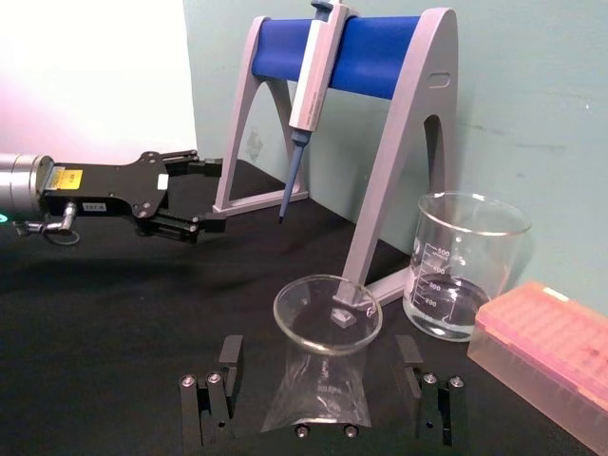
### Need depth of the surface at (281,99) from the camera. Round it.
22 inches.

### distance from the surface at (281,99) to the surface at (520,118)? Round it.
13 inches.

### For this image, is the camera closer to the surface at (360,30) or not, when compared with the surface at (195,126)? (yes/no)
Yes.

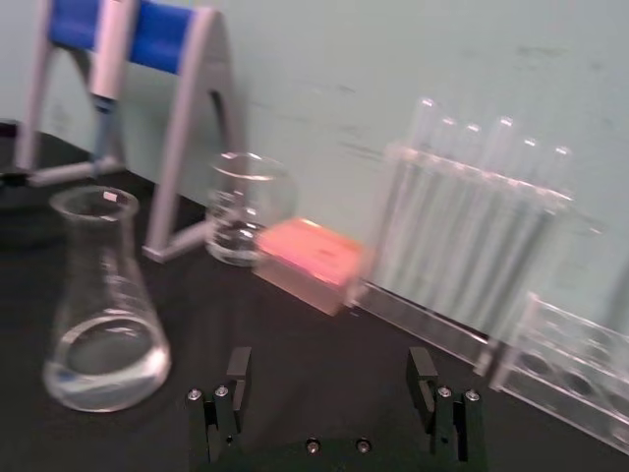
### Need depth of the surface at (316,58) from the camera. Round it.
17 inches.

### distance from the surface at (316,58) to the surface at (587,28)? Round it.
10 inches.

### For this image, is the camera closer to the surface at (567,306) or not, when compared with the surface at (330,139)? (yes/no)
Yes.

